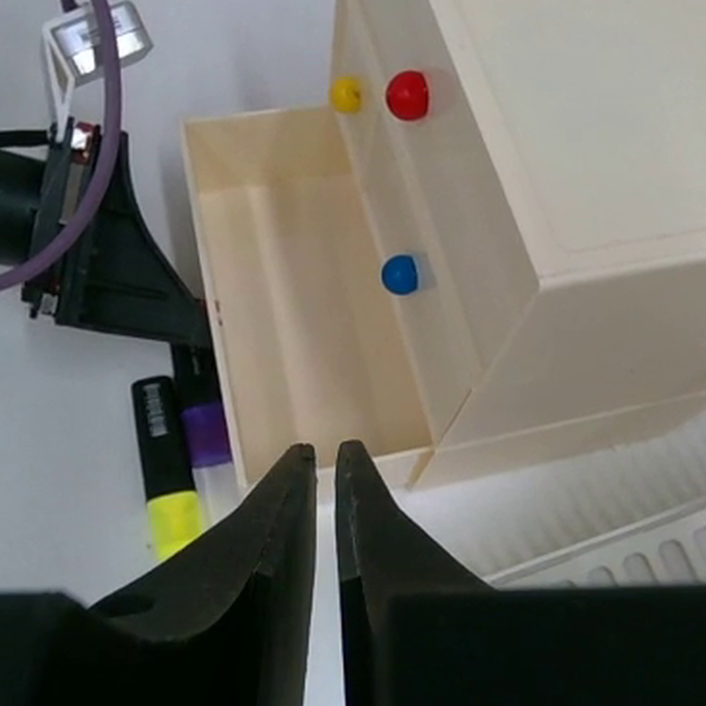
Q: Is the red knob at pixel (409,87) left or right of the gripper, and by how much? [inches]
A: 1.1 in to the right, more or less.
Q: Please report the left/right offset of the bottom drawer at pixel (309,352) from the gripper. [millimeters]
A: I'd say 21 mm to the left.
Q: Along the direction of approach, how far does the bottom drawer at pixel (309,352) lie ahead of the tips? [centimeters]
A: 22.4 cm or so.
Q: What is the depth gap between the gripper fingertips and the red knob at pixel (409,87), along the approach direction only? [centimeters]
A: 18.6 cm along the approach axis.
